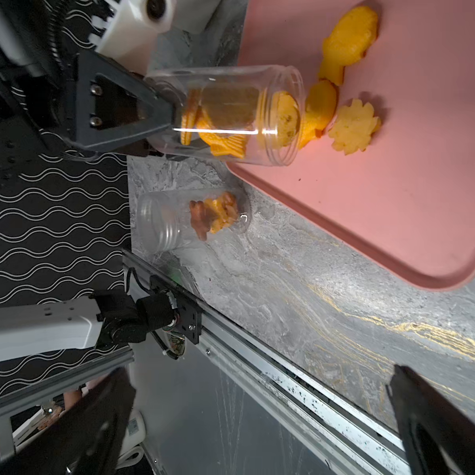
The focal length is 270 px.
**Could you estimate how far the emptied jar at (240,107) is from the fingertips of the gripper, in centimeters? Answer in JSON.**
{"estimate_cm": 15.3}

